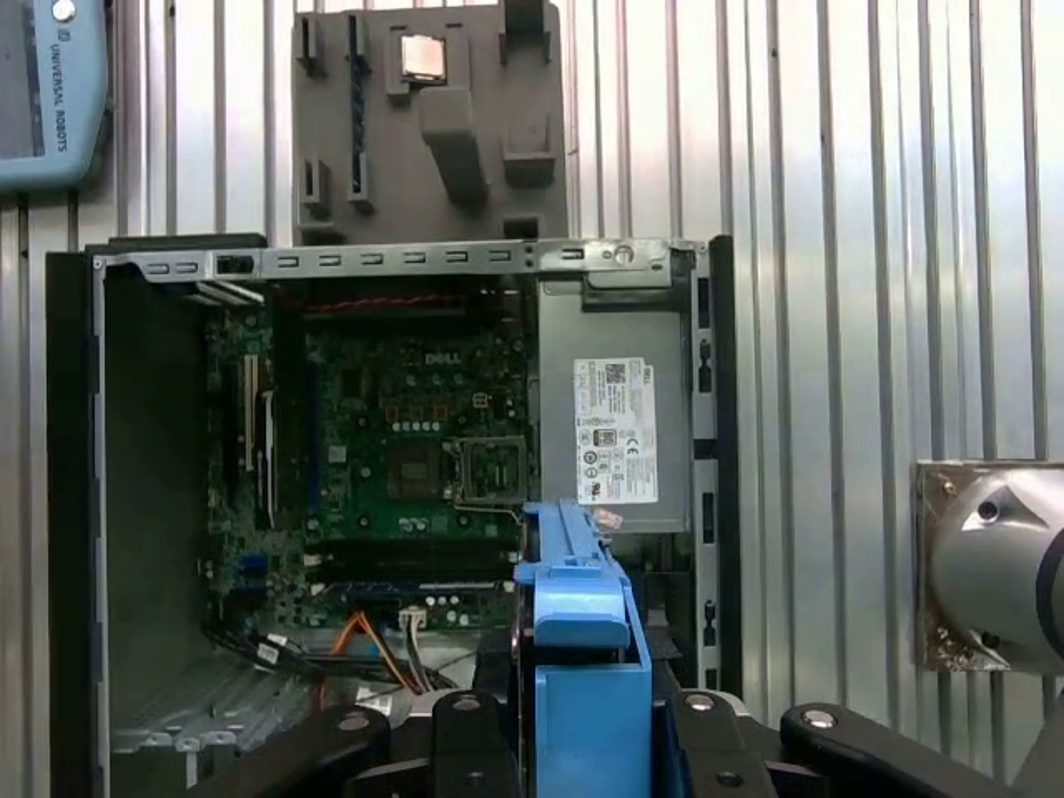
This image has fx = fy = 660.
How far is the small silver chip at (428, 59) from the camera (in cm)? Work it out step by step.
Actual size ≈ 3.3 cm
Endpoints: (401, 59), (444, 59)
Size in pixels = 444 - 401 = 43 px
Depth = focal length × actual size / size in pixels = 660 × 3.3 / 43 = 50.7 cm
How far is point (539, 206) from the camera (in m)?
0.508
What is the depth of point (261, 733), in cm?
36.4
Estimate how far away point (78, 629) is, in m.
0.340
